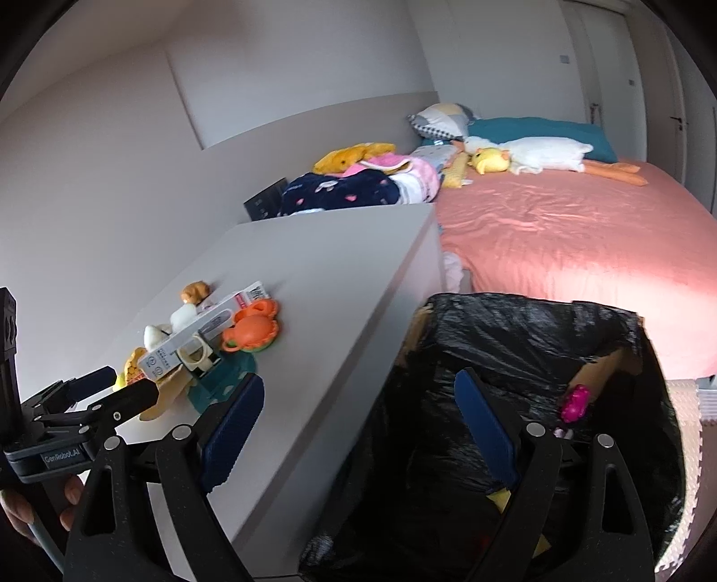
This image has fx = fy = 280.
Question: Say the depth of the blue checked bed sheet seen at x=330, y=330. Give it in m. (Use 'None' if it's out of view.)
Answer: None

Question: Where in the image do you see the pink sheet, and how far from the camera (in m)? (Use 'None' if it's out of view.)
Answer: x=583, y=250, 0.601m

Question: Where in the image can you see a black-lined bin? (Use 'None' if it's out of view.)
Answer: x=538, y=331

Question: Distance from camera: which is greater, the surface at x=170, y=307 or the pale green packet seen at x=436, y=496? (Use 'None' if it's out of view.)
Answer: None

